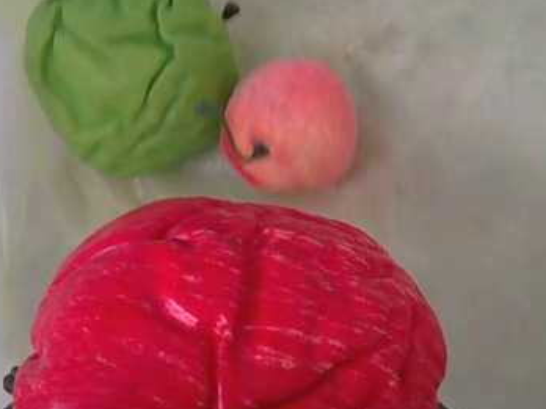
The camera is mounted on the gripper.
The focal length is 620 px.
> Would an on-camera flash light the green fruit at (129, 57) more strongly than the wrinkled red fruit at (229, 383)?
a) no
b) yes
a
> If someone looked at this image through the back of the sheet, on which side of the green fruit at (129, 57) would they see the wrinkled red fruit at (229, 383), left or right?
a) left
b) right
a
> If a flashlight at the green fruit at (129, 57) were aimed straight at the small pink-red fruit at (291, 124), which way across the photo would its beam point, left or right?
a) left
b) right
b
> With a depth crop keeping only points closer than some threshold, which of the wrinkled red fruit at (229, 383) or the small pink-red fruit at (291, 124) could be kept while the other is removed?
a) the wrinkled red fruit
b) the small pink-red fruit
a
